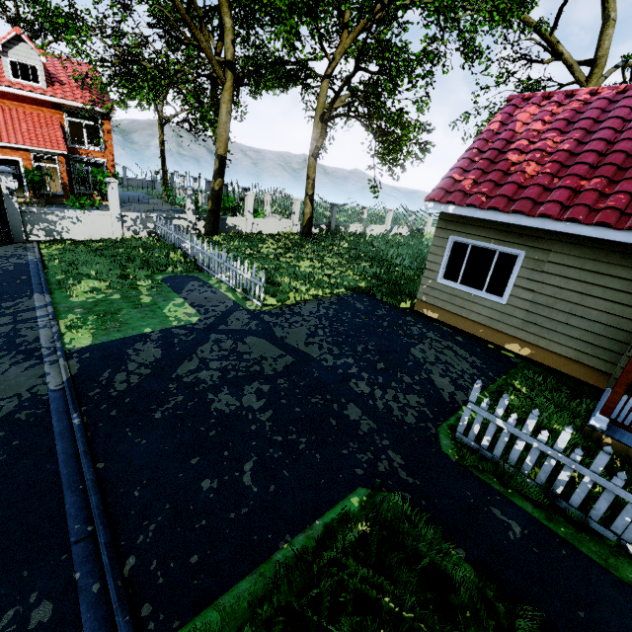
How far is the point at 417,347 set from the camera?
7695 mm

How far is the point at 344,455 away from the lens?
4414 mm

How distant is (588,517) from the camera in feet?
12.6

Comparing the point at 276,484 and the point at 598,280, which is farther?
the point at 598,280

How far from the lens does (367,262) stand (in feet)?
48.1

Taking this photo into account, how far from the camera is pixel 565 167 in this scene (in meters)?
7.48

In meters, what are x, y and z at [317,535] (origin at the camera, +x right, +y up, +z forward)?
(0.02, -2.23, 3.21)

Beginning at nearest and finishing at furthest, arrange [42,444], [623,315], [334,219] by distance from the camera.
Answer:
[42,444]
[623,315]
[334,219]

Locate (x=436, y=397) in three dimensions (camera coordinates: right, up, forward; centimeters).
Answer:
(227, -153, 593)

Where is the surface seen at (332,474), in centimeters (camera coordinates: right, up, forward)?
(21, -206, 411)

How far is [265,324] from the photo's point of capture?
314 inches

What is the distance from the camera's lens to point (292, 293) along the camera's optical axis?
9.50 metres

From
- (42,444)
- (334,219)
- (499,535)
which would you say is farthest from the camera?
(334,219)

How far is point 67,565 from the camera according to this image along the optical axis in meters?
2.96

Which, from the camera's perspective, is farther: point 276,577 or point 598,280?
point 598,280

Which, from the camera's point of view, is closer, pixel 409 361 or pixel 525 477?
pixel 525 477

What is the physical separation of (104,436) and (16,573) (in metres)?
1.63

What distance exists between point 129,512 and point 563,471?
5158mm

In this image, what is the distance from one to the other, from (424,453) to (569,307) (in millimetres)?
5454

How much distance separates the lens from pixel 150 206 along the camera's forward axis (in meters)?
25.9

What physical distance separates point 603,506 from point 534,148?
321 inches

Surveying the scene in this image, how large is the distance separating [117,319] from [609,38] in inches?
1247

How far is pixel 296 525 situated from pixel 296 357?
351 centimetres
